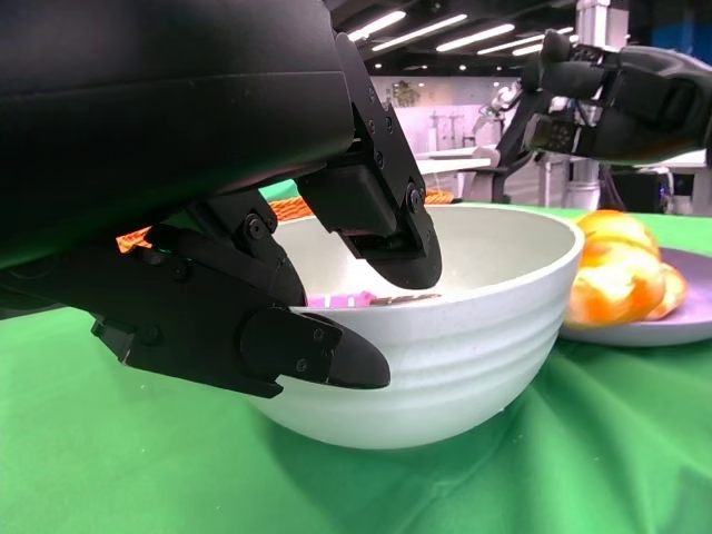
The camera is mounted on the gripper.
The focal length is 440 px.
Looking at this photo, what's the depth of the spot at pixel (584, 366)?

262 mm

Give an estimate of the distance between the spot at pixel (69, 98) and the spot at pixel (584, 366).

280 mm

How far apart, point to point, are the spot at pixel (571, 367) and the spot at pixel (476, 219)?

115 mm

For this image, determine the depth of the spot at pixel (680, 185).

2952 mm

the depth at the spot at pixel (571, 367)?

256 mm

